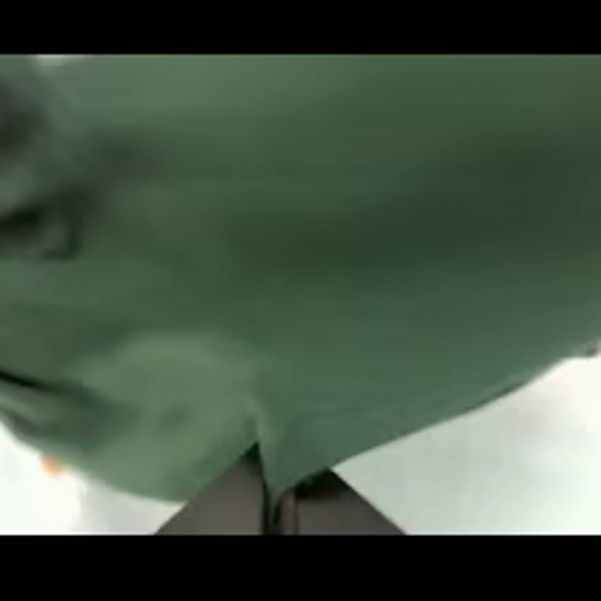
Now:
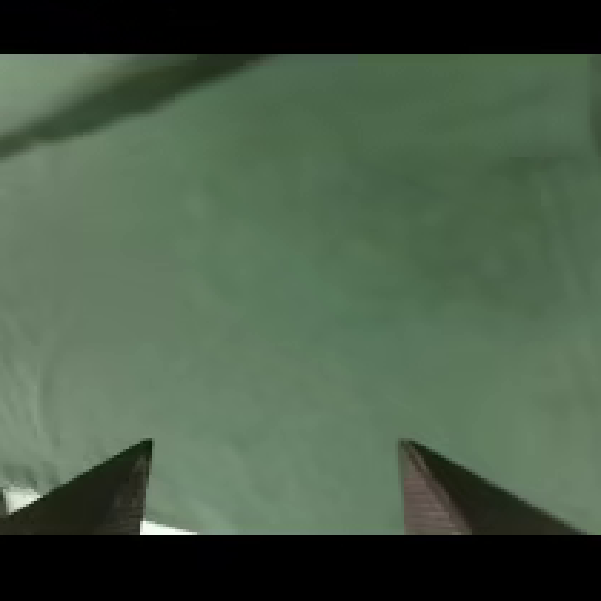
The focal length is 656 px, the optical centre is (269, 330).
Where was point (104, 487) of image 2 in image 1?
on the gripper
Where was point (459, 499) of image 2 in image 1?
on the gripper
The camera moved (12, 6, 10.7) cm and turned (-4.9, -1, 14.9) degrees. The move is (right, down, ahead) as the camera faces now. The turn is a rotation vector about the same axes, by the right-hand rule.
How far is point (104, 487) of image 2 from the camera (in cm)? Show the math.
In image 1: it moves with the camera, so can't triangulate
Depth by eye ≈ 15.6 cm
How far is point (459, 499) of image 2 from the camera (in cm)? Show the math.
In image 1: it moves with the camera, so can't triangulate
Depth by eye ≈ 15.0 cm
